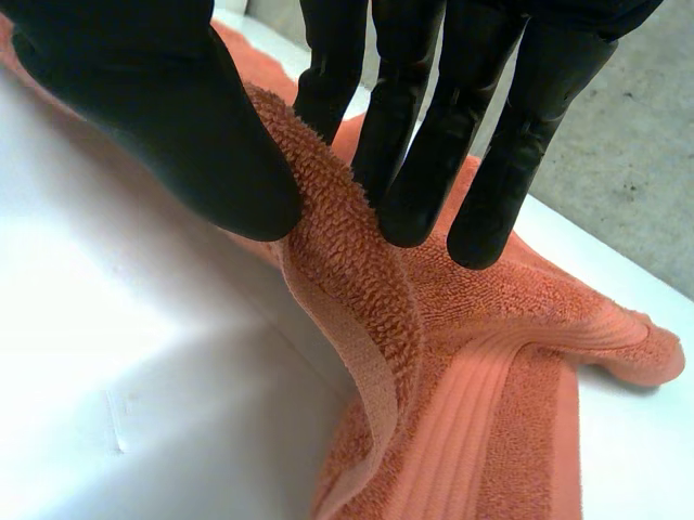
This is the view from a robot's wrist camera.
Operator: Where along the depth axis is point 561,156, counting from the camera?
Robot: 23.3 inches
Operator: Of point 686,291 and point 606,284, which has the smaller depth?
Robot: point 606,284
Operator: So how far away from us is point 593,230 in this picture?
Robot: 23.1 inches
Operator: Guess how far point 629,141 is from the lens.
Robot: 21.3 inches
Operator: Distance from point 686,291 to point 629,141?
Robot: 8.1 inches
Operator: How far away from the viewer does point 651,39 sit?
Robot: 20.0 inches
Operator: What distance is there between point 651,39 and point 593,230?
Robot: 9.4 inches
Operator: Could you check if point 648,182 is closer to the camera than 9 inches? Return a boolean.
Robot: false
